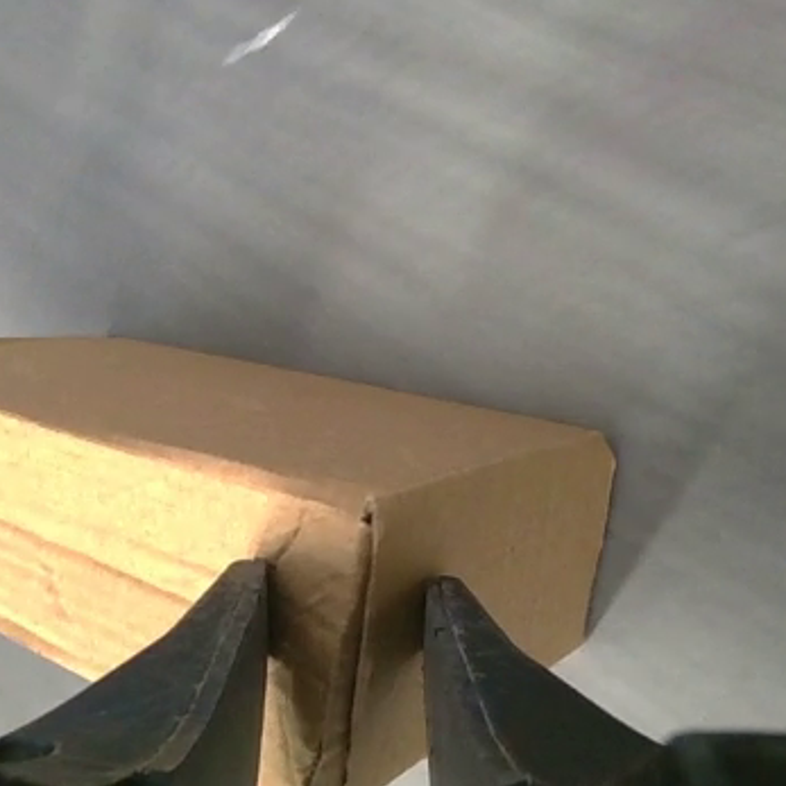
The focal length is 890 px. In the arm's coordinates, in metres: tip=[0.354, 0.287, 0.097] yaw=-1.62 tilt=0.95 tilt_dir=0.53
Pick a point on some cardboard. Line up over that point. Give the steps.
Cardboard: at (89, 476)
Going straight down, the gripper lands at: (344, 588)
Offset right in the image ≈ -0.053 m
Offset up in the image ≈ 0.015 m
Image right, in the arm's axes = (cos(yaw), sin(yaw)) = (cos(-1.62), sin(-1.62)) = (-0.049, -0.999)
Image up, in the arm's axes = (-sin(yaw), cos(yaw)) = (0.999, -0.049)
Move = offset right × image right + offset up × image up = -0.053 × (-0.049, -0.999) + 0.015 × (0.999, -0.049) = (0.018, 0.052) m
New position = tip + move = (0.354, 0.287) + (0.018, 0.052) = (0.372, 0.339) m
Distance to move = √(0.018² + 0.052²) = 0.055 m
Lined up to begin with (within 0.02 m)? 0.055 ≥ 0.02, so no
